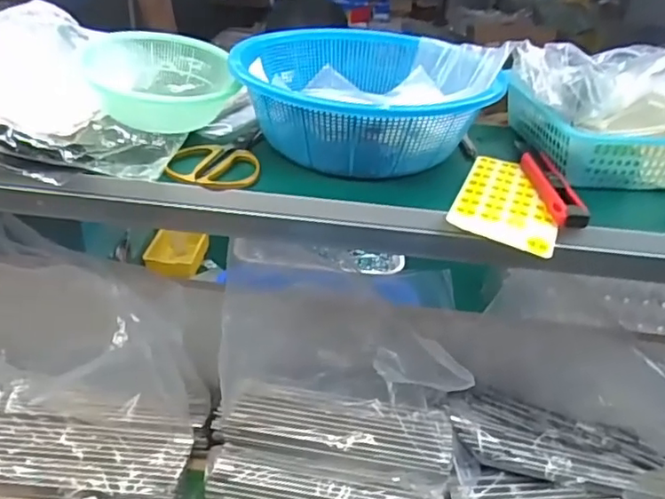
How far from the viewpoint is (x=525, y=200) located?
57.0 cm

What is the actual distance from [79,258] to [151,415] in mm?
213

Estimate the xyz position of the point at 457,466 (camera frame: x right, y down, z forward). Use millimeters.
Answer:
(151, 263, 721)

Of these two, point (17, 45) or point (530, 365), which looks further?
point (530, 365)

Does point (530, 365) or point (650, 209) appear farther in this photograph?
point (530, 365)

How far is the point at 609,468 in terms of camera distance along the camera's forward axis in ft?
2.42

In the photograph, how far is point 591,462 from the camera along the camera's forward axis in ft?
2.42

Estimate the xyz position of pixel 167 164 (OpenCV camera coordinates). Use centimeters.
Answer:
(-15.9, -8.2, 56.3)

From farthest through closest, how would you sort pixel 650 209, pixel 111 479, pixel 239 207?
pixel 111 479
pixel 650 209
pixel 239 207

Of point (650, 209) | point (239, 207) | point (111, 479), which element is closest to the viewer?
point (239, 207)

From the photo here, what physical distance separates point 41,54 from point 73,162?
23.4 centimetres

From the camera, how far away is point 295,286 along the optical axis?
68.2 cm

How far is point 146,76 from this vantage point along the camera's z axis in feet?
2.21

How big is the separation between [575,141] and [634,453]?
1.441 feet

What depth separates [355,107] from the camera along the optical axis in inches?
20.74

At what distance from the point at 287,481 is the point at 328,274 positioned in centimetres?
26.5

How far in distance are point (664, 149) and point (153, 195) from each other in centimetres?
48.8

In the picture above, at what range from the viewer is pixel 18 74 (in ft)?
2.18

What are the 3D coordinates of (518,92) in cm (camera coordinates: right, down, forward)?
(21.5, -18.1, 68.8)

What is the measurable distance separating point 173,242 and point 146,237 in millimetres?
114

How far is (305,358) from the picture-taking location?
0.72 metres

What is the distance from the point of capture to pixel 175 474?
72.1 centimetres

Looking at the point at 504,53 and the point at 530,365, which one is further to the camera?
the point at 530,365
